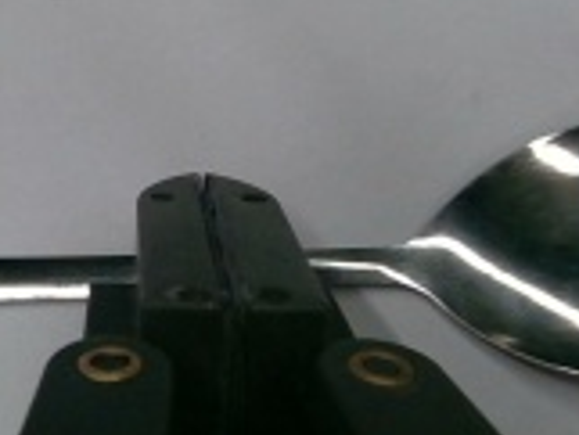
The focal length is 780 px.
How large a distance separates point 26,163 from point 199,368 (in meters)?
0.063

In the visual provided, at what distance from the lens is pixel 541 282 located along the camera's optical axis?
100 mm

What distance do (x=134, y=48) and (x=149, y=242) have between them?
58 mm

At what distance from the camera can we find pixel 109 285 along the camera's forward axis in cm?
9.3

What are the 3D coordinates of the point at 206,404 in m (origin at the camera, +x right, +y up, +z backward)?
(-0.008, -0.018, -0.075)

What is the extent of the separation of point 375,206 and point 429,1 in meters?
0.040

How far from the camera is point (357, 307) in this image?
116 millimetres

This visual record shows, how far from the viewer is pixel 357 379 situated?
2.74 inches

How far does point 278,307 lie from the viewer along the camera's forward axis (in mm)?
75

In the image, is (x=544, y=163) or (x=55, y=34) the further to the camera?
(x=55, y=34)

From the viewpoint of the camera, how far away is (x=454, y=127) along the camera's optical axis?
129 mm

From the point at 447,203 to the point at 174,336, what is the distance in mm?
60

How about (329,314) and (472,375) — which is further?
(472,375)

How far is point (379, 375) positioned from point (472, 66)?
3.00 inches

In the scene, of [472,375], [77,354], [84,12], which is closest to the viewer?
[77,354]

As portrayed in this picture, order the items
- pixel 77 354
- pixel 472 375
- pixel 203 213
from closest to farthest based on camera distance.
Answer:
pixel 77 354
pixel 203 213
pixel 472 375

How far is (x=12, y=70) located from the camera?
0.424 ft

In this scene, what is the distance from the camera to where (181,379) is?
0.243 ft

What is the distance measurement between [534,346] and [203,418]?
0.055 meters

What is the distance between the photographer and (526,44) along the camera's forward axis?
0.136 meters

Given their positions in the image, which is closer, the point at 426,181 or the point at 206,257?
the point at 206,257

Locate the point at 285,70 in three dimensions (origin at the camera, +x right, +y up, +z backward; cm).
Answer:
(-0.1, 2.5, -13.2)

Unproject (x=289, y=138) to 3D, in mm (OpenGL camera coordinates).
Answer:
(-1, 13, -127)
